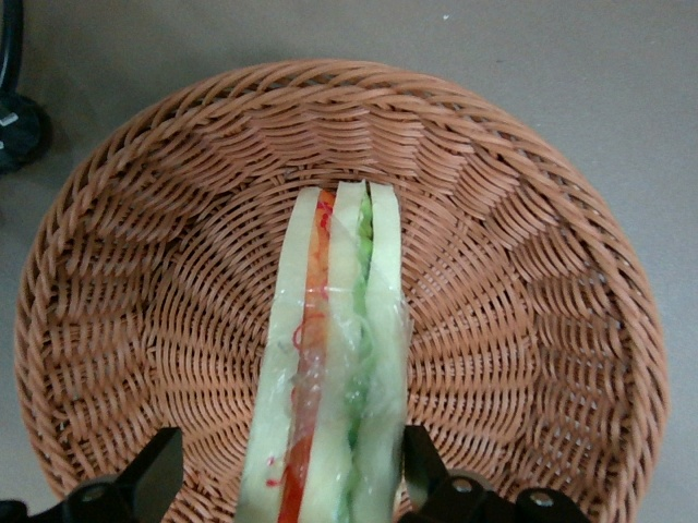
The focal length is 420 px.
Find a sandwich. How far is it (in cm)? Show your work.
Pixel: (333, 371)
Endpoints: (266, 346), (406, 370)
Size in the image = √((406 − 266)² + (370 − 346)²) = 142 px
Actual size ≈ 5.2 cm
Depth = focal length × actual size / size in the image = 420 × 5.2 / 142 = 15.4 cm
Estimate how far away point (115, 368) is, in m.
0.229
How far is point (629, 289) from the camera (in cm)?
16.5
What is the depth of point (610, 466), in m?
0.183
